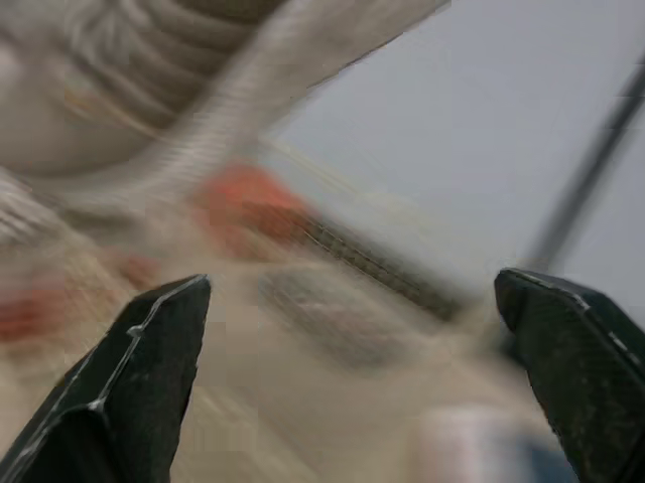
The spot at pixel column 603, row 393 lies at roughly 6.5 cm from the camera.
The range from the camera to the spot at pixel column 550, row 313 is 7.7 cm.
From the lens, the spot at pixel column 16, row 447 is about 5.3 cm away.
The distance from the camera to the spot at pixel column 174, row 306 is 7.9 cm.
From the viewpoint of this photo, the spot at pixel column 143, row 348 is 6.6 cm away.
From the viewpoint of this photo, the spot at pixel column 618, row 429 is 6.2 cm away.
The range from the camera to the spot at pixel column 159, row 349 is 7.2 cm.
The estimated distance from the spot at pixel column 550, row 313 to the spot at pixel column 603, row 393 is 1.7 cm.
